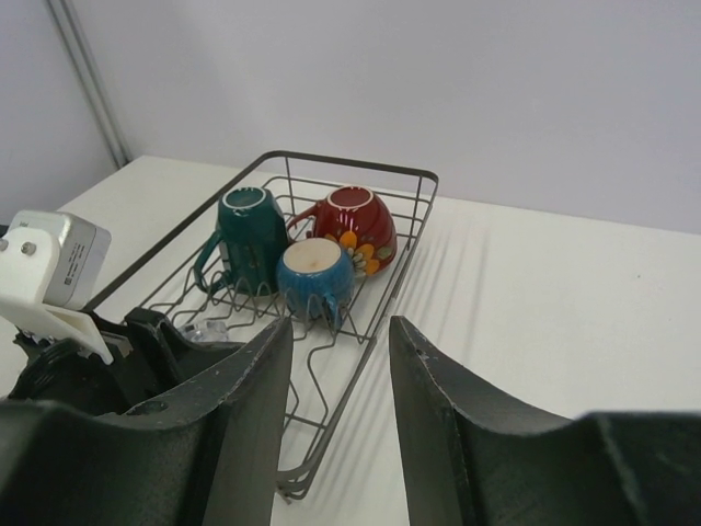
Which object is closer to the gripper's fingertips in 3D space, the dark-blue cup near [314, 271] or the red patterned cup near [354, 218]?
dark-blue cup
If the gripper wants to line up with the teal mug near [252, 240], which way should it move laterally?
left
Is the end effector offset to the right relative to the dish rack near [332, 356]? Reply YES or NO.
YES
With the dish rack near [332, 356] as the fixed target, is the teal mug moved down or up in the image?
down
